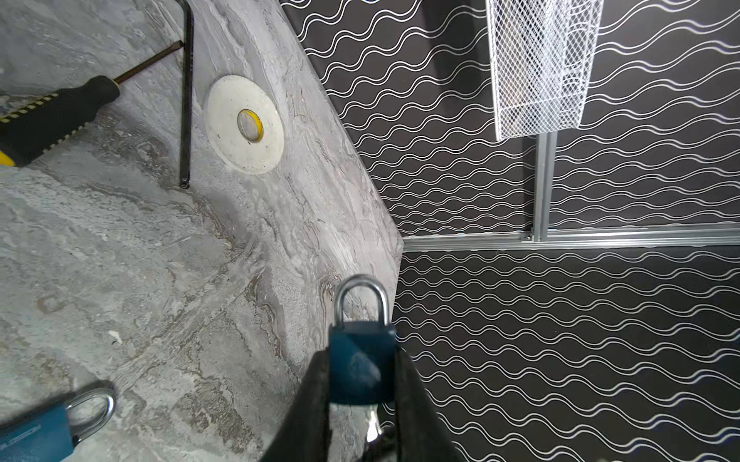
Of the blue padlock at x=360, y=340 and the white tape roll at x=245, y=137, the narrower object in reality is the blue padlock.
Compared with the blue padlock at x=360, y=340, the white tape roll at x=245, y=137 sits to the left in the photo.
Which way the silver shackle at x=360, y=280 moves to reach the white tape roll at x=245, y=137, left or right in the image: left.
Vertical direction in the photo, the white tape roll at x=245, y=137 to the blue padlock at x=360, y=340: down.
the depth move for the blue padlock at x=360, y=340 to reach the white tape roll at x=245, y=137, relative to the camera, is farther
